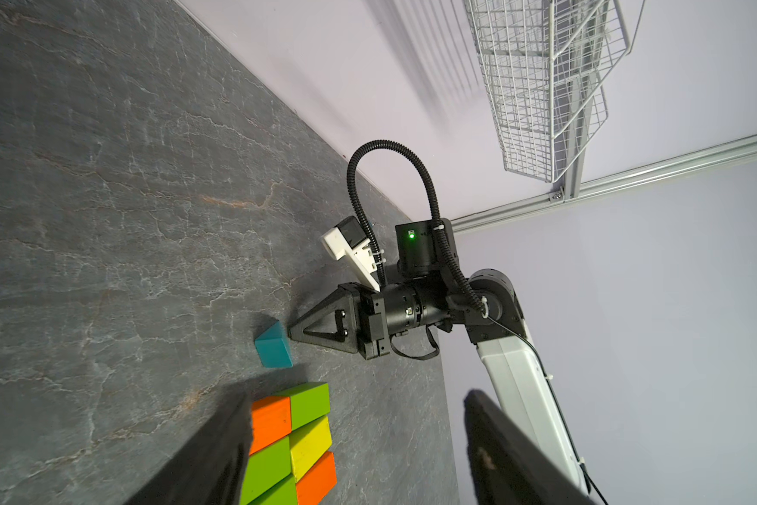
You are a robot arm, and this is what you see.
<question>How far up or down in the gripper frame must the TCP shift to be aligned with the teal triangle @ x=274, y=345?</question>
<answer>down 130 millimeters</answer>
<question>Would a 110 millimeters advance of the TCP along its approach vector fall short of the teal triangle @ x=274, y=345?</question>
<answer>yes</answer>
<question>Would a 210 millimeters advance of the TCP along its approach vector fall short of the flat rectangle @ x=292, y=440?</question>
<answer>no</answer>
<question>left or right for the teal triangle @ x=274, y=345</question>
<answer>left</answer>
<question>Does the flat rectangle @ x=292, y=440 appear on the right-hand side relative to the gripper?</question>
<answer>no</answer>
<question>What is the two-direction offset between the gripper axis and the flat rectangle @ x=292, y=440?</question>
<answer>left 56 millimeters, down 191 millimeters</answer>
